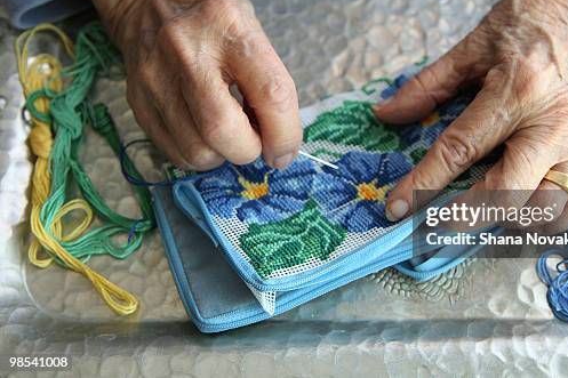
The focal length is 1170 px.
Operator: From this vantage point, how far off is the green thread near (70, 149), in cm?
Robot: 68.1 cm.
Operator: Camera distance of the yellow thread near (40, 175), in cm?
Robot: 66.9 cm.
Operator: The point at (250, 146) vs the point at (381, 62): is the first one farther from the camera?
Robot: Nope.
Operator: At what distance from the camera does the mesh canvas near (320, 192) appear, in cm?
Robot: 63.0 cm.
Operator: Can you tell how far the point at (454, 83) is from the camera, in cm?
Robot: 66.6 cm.
